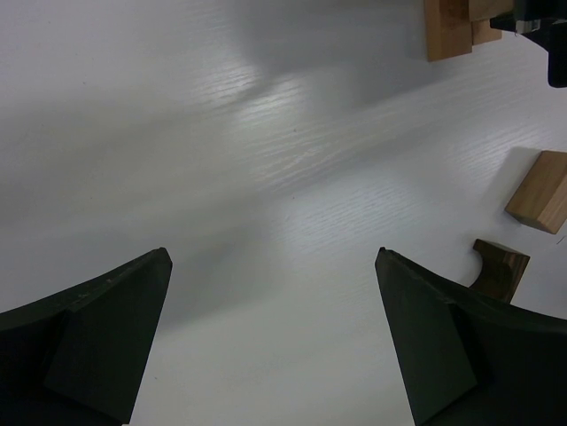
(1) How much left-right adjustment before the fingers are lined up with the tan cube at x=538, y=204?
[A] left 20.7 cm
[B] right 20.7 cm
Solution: B
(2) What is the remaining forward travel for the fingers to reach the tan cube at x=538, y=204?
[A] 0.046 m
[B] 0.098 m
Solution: B
